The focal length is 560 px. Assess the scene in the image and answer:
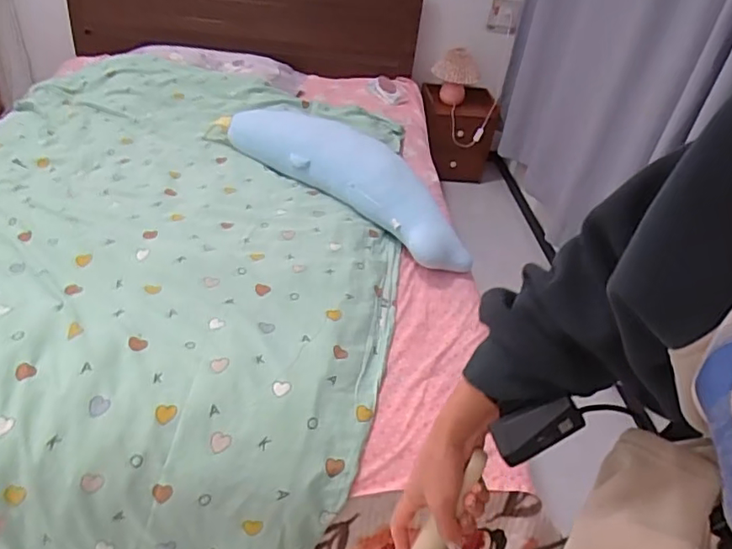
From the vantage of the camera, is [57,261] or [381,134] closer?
[57,261]

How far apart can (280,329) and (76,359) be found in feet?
1.24

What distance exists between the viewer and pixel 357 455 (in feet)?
3.40

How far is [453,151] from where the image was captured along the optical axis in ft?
9.06

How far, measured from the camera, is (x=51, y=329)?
3.456ft

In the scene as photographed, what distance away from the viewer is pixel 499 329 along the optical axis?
1.511 feet

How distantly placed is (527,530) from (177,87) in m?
1.76

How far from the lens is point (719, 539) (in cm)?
36.5

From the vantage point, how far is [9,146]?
1565mm

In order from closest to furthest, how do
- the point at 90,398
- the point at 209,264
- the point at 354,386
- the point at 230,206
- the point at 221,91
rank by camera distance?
the point at 90,398
the point at 354,386
the point at 209,264
the point at 230,206
the point at 221,91

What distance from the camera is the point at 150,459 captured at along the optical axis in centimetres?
95.0

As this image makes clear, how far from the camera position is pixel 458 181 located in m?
2.86

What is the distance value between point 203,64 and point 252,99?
0.870 ft

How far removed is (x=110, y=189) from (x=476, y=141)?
1814 millimetres

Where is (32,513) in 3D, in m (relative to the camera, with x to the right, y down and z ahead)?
(-0.535, 0.382, 0.916)

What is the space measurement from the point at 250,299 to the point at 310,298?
13.2 cm

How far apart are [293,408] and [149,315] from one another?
35.1 centimetres

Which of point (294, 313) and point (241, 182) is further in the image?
point (241, 182)

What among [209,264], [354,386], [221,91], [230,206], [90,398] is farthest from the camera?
[221,91]

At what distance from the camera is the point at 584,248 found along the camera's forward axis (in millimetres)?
414

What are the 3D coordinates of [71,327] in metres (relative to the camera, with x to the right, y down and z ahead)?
(-0.553, 0.099, 1.059)

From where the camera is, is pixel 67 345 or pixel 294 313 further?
pixel 294 313

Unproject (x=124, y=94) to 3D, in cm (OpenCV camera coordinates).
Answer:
(-79.8, -59.7, 183.2)
